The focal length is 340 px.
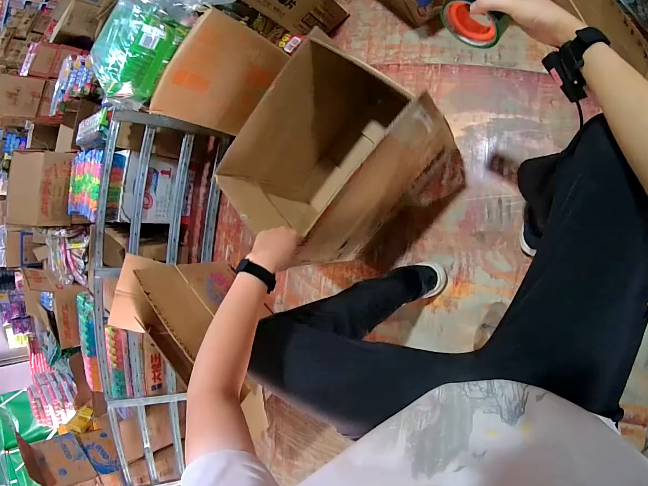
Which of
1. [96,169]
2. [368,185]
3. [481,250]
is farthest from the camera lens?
[96,169]

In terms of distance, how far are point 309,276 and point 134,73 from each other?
0.806 m

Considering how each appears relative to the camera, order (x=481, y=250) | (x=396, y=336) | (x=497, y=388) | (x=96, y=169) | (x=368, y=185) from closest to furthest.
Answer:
(x=497, y=388)
(x=368, y=185)
(x=481, y=250)
(x=396, y=336)
(x=96, y=169)

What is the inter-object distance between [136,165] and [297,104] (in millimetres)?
747

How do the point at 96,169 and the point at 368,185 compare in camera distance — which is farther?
the point at 96,169

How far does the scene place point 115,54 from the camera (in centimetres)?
59.0

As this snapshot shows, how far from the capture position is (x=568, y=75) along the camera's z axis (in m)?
0.283

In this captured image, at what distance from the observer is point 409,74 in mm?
918

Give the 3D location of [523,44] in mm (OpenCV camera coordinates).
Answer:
(541, -578, 704)

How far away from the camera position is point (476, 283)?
0.821 meters

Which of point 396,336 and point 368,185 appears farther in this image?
point 396,336

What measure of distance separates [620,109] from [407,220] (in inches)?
28.56

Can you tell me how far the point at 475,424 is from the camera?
0.296 metres

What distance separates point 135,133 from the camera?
43.87 inches

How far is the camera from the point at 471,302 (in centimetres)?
82.9

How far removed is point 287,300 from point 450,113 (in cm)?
81.7

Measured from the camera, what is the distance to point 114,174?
1.135 metres

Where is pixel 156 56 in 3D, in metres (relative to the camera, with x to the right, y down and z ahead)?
(-0.375, -0.412, 0.590)

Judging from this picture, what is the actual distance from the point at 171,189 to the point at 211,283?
1.714ft

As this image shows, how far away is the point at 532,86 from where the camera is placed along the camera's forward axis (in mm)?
725

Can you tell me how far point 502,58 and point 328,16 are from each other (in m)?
0.600

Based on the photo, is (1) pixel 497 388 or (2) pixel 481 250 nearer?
(1) pixel 497 388

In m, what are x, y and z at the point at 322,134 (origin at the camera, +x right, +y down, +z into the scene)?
(-0.007, -0.326, 0.975)
